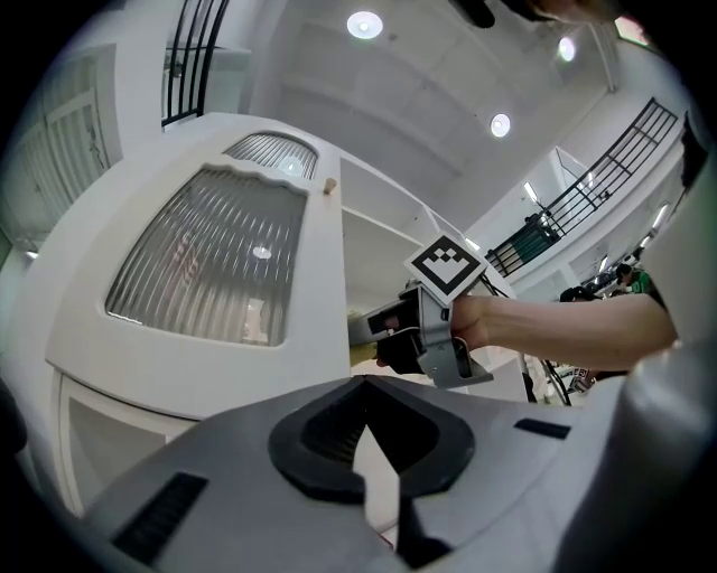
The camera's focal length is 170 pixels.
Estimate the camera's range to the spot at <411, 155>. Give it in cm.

Estimated at 284.0 cm.

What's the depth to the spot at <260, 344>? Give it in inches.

About 4.8 in from the camera.

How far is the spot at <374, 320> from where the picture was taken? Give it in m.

Maybe 0.177 m.

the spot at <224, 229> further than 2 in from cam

Yes.

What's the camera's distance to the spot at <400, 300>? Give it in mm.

172 mm from the camera.

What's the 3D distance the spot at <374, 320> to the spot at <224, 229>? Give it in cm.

About 19.5 cm.

